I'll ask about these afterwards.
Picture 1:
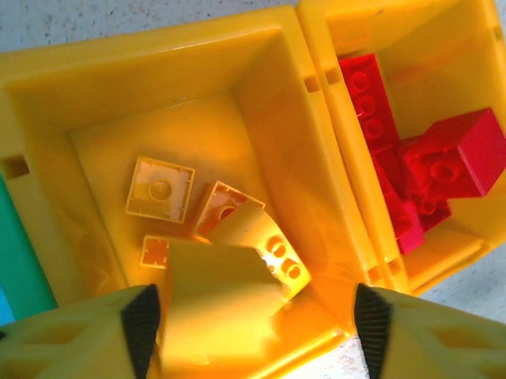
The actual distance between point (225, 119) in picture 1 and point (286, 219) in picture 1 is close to 72 millimeters.
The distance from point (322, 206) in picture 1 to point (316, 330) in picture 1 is 74 millimeters.
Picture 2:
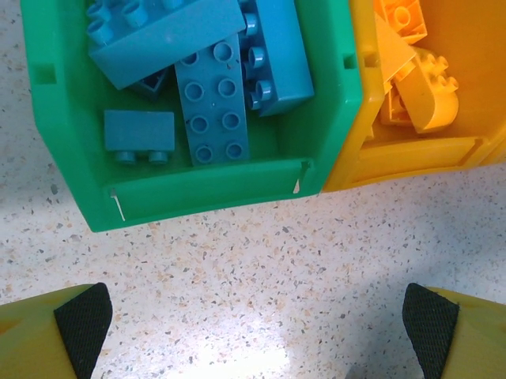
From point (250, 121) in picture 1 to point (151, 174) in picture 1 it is 66 millimeters.
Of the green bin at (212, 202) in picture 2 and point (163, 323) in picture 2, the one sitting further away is point (163, 323) in picture 2.
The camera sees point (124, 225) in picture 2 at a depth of 145 millimeters.
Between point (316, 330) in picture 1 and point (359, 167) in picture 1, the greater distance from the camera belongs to point (316, 330) in picture 1.
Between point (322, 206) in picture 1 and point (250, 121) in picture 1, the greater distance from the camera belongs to point (250, 121) in picture 1.
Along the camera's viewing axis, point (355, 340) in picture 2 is 214 millimeters out.
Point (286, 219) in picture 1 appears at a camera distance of 188 millimeters.
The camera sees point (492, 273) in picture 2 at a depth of 252 millimeters.
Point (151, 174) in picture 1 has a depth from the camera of 170 millimeters.
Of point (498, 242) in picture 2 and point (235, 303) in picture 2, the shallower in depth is point (235, 303) in picture 2.
